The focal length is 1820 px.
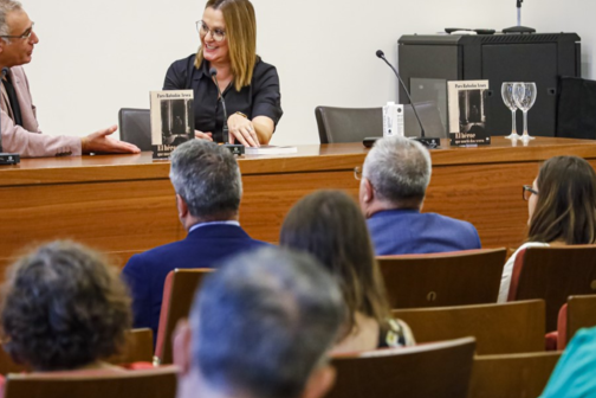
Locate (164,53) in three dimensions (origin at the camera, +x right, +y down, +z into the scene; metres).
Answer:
(-0.85, -0.93, 11.71)

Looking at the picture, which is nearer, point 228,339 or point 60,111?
point 228,339

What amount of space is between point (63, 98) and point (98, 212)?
5084 millimetres

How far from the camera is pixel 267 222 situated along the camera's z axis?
22.2 feet

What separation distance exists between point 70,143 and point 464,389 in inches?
175

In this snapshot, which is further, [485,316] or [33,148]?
[33,148]

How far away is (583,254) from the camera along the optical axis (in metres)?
4.72

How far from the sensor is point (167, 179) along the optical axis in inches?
258

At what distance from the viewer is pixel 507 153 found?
7180 millimetres

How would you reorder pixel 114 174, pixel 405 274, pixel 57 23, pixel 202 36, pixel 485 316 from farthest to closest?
pixel 57 23
pixel 202 36
pixel 114 174
pixel 405 274
pixel 485 316

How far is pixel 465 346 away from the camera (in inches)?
113

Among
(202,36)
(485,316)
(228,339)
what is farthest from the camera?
(202,36)

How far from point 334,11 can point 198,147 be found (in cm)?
745

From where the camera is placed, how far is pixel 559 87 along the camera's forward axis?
11458mm

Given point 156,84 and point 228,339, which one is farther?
point 156,84

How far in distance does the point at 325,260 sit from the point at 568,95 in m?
8.09

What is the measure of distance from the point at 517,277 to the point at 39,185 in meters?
2.17

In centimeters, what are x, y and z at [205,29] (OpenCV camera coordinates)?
(-40, -74, 791)

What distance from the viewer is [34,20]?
440 inches

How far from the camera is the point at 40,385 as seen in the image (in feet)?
8.23

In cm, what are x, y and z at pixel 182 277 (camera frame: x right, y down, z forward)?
(-26, 18, 410)

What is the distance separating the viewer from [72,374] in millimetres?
2583

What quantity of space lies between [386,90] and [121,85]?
204cm
